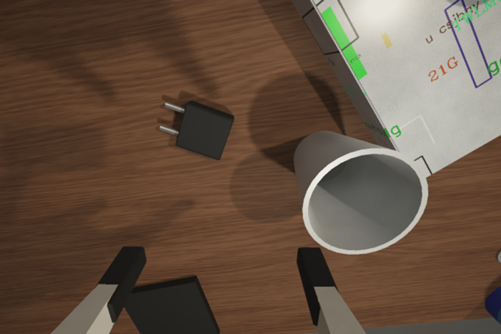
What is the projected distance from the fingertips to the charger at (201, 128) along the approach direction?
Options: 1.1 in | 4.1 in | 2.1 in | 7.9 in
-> 4.1 in
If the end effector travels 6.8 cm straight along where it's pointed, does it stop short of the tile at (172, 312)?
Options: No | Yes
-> Yes
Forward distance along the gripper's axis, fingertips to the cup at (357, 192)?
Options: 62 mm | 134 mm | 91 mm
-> 91 mm
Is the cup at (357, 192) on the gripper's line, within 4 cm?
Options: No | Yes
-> No
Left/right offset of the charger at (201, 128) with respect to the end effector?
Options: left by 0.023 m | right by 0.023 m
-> left by 0.023 m
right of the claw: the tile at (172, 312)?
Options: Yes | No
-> No
